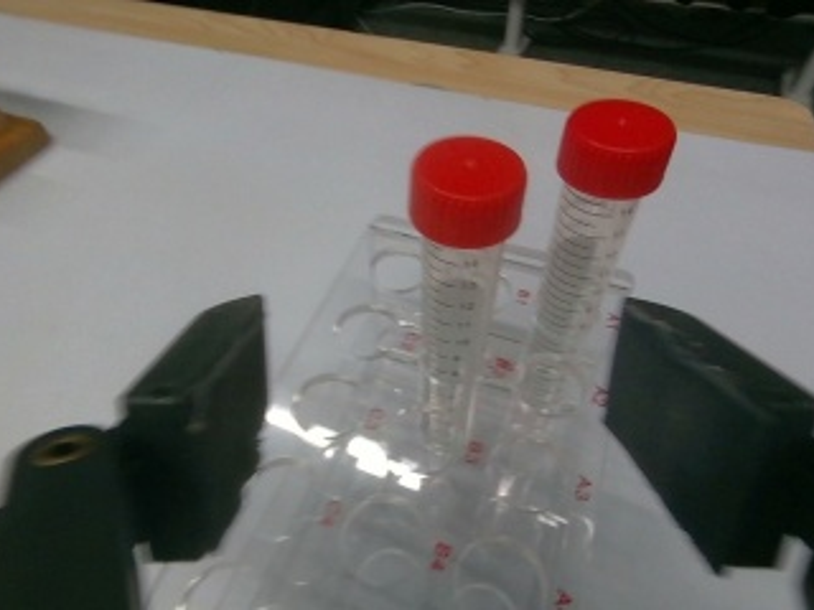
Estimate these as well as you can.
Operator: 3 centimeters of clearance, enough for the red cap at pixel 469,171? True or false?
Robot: true
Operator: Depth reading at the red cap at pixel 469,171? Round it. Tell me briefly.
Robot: That's 10 centimeters.
